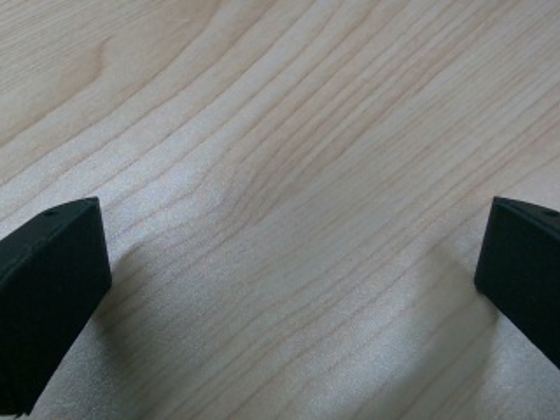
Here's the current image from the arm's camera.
When the point at (4,210) and the point at (478,98) are compared by camera distance, the farther is the point at (478,98).
When the point at (76,237) and the point at (398,175) are compared by camera distance, the farther is the point at (398,175).
The image puts the point at (391,382) at a depth of 4.5in.
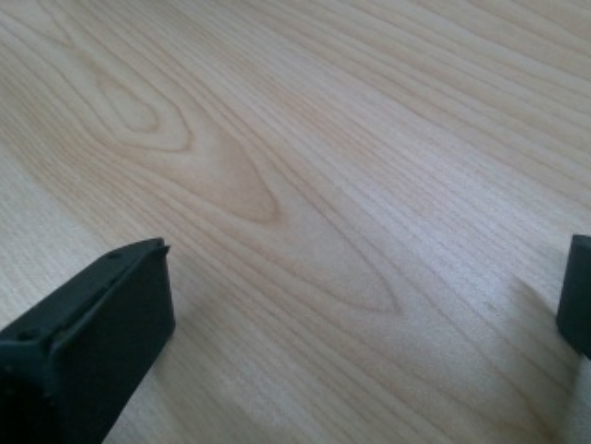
When the point at (276,30) and the point at (124,320) are compared by camera distance, the farther is the point at (276,30).
When the point at (132,97) and the point at (209,328) are compared by camera distance, the farther is the point at (132,97).
The image puts the point at (180,278) at a depth of 4.2in.
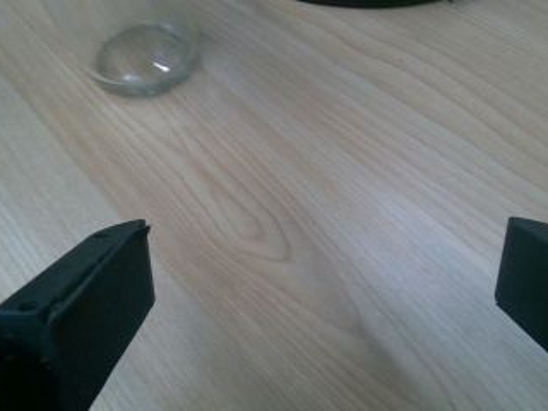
When the point at (187,327) and the point at (119,206) are compared by camera distance, the farther is the point at (119,206).
The image puts the point at (410,45) at a depth of 7.8in.
